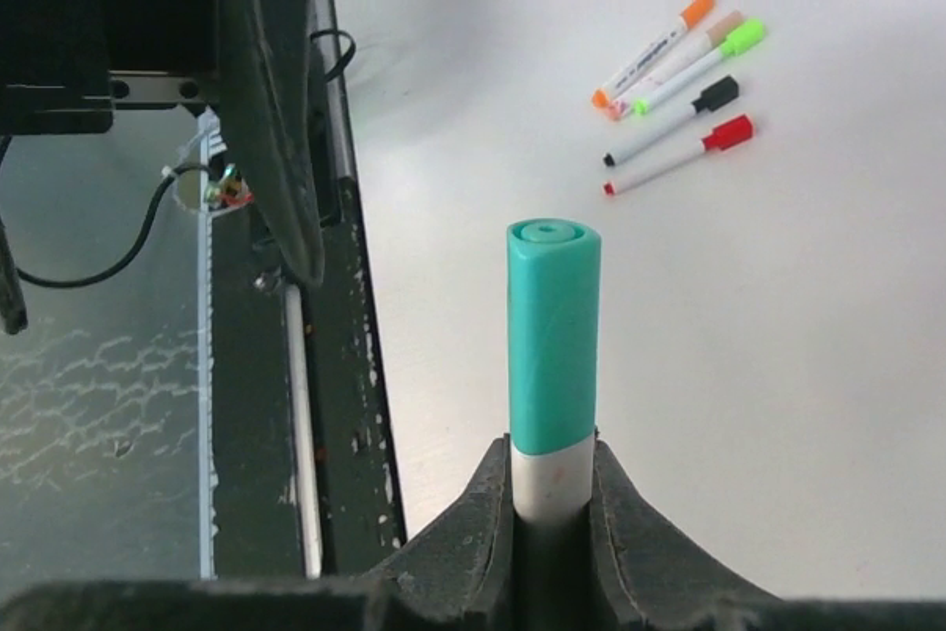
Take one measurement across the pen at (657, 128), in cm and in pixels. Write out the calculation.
Actual size ≈ 10.3 cm
Opposite edges: (605, 159), (736, 83)
Size in pixels = √((736 − 605)² + (159 − 83)²) = 151 px
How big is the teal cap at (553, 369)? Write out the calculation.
Actual size ≈ 3.2 cm
Opposite edges: (553, 220), (553, 451)
Size in pixels = 451 − 220 = 231 px
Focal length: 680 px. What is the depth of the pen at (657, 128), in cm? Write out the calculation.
Distance = focal length × actual size / size in pixels = 680 × 10.3 / 151 = 46.4 cm
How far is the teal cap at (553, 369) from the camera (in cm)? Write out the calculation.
Distance = focal length × actual size / size in pixels = 680 × 3.2 / 231 = 9.4 cm
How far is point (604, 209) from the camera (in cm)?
45.3
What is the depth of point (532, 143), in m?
0.489
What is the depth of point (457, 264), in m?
0.461
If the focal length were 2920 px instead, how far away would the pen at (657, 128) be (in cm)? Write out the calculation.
Distance = focal length × actual size / size in pixels = 2920 × 10.3 / 151 = 199.2 cm
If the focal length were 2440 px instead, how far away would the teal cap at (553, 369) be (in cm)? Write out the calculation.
Distance = focal length × actual size / size in pixels = 2440 × 3.2 / 231 = 33.8 cm
